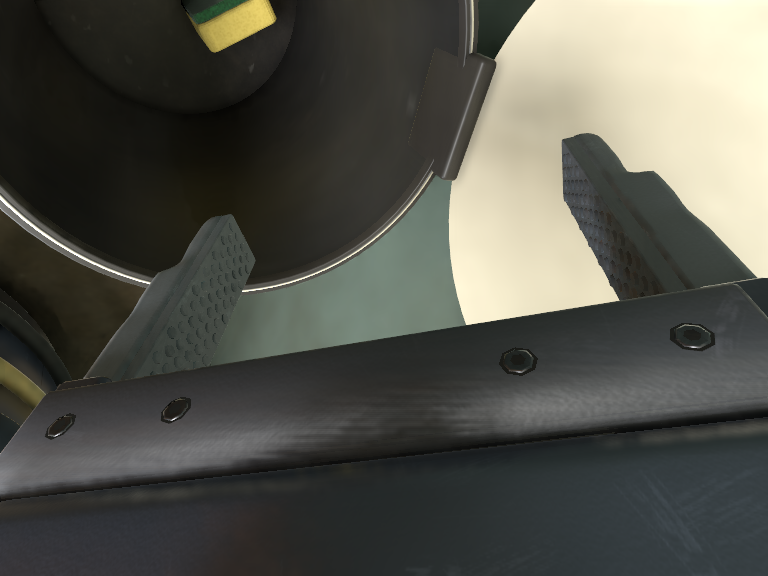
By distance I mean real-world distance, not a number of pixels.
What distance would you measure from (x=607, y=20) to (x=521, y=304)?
13.6 cm

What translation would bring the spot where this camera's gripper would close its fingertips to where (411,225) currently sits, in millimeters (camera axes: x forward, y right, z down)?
(242, 20, -26)

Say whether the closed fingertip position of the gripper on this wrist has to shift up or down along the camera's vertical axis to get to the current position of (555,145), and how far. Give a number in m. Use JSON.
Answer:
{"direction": "up", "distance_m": 0.042}

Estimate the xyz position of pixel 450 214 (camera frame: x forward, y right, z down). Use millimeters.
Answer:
(296, 42, -46)

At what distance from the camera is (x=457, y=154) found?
277 mm

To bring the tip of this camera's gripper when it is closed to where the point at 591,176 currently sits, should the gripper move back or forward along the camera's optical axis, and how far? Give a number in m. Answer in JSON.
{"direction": "back", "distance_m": 0.037}

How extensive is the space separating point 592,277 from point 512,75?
113 millimetres

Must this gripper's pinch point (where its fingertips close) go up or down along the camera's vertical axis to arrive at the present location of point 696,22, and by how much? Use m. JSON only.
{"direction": "up", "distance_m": 0.070}

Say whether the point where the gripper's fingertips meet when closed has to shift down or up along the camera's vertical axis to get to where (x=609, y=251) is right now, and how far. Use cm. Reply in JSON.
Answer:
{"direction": "down", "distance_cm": 1.8}

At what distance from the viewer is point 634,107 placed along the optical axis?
0.636ft

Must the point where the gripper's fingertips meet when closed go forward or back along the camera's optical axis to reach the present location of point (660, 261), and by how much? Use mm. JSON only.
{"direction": "back", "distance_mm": 66}

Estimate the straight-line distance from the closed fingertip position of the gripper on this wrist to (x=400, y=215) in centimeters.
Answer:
15.2

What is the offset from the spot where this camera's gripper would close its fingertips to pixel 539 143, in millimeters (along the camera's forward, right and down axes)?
(81, 75, -45)

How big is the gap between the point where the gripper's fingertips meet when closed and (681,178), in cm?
11.6

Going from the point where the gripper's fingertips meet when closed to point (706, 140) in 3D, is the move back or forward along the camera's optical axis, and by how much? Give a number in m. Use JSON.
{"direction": "forward", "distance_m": 0.019}

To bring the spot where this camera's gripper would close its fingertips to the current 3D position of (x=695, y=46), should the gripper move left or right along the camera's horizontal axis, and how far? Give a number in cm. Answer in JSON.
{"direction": "right", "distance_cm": 11.2}

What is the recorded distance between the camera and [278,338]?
1.689 feet

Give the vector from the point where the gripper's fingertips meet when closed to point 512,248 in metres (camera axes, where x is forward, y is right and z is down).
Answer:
(0.102, 0.067, 0.006)

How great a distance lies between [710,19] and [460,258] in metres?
0.162

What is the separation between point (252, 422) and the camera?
6.5 centimetres
